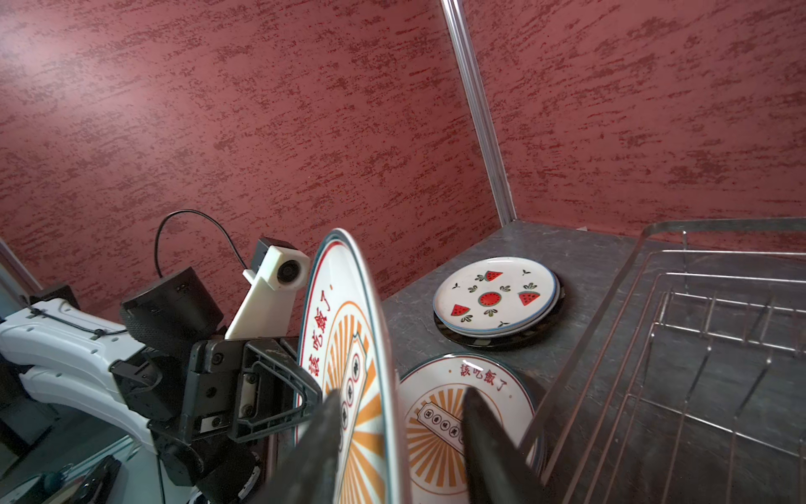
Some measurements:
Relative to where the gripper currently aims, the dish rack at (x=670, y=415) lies 268 millimetres to the right and 176 millimetres down.
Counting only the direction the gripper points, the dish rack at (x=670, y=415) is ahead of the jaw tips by 112 millimetres.
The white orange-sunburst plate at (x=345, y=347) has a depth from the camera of 146 millimetres.
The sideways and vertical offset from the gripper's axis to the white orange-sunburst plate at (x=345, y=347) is 26 millimetres to the left and 23 millimetres down.
